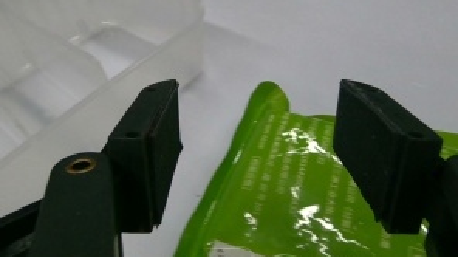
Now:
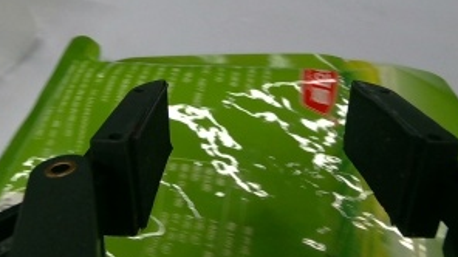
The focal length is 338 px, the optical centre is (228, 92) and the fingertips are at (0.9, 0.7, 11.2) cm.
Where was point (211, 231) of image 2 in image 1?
out of view
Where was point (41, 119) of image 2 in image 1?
[246, 168]
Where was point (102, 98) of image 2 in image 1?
[318, 159]
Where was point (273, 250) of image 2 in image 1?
out of view
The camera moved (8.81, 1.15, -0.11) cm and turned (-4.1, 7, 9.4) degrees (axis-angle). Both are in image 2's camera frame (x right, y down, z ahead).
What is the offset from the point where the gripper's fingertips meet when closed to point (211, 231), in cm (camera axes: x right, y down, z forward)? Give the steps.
Same point in image 1: out of view, so can't triangulate
Estimated depth ~ 13.2 cm
Right of the camera = (x - centre x) * depth / focal length = (211 - 228) * 13.2 / 338 = -0.7 cm
Down from the camera = (y - centre y) * depth / focal length = (231 - 92) * 13.2 / 338 = 5.4 cm
From the fingertips = (right, down, depth) - fingertips = (-0.7, 5.4, 13.2) - (0.9, 0.7, 11.2) = (-1.6, 4.7, 2.0) cm
Is that point where the fingertips would close? no
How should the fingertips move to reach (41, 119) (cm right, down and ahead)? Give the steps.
Same point in image 1: (246, 168)
Lens distortion: small
With the camera's turn undone = (246, 168) rotated by (4.1, -7, -9.4) degrees = (215, 142)
Disparity in x = 215 - 41 = 174 px
Pixels from centre = 215 - 228 = -13 px
Depth = (focal length * move right - pixels from centre * move ahead) / disparity = (338 * 8.81 - (-13) * (-0.11)) / 174 = (2977.78 - 1.43) / 174 = 2976.35 / 174 = 17.1 cm
Right of the camera = (x - centre x) * depth / focal length = (41 - 228) * 17.1 / 338 = -9.5 cm
Down from the camera = (y - centre y) * depth / focal length = (119 - 92) * 17.1 / 338 = 1.4 cm
From the fingertips = (right, down, depth) - fingertips = (-9.5, 1.4, 17.1) - (0.9, 0.7, 11.2) = (-10.4, 0.7, 5.9) cm
Is that point where the fingertips would close? no
